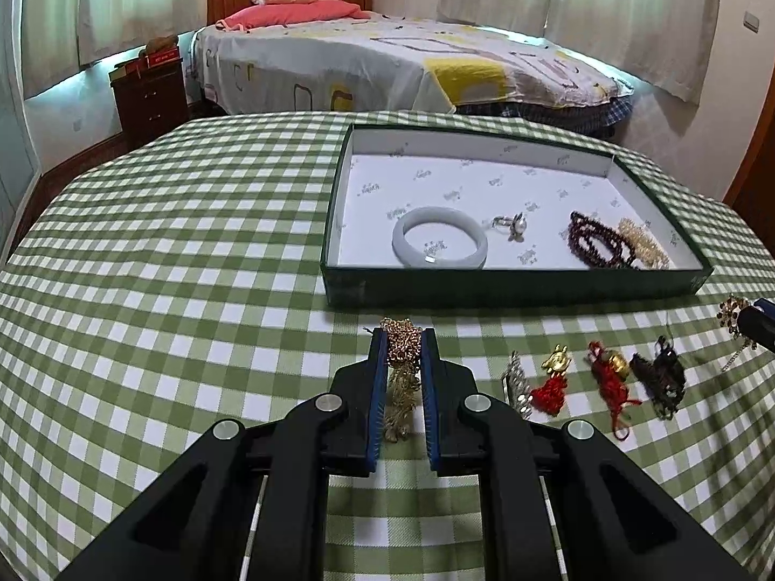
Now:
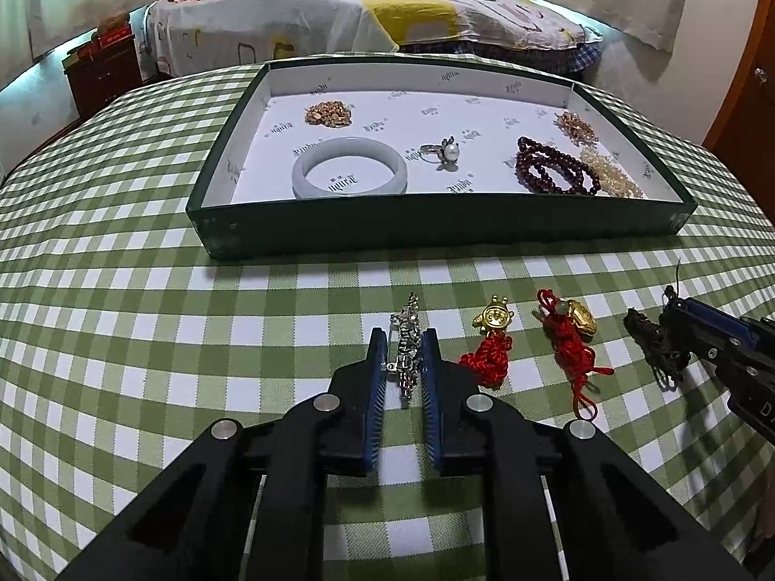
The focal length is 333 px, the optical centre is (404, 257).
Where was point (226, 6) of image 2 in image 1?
[281, 45]
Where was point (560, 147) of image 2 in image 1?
[603, 219]
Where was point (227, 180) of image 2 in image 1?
[335, 236]
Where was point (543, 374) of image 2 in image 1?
[591, 404]
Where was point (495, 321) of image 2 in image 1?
[558, 364]
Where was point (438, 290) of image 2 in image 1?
[516, 341]
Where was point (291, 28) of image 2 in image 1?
[352, 78]
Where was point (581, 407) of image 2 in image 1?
[617, 429]
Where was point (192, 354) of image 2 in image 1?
[319, 385]
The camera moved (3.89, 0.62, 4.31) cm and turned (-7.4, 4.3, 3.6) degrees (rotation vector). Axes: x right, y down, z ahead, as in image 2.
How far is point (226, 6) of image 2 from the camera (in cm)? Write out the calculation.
Match in image 1: (281, 45)
Lens distortion: too large to triangulate
Depth ≈ 59.5 cm
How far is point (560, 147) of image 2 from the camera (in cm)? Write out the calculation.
Match in image 1: (603, 219)
Lens distortion: too large to triangulate
Depth ≈ 25.6 cm
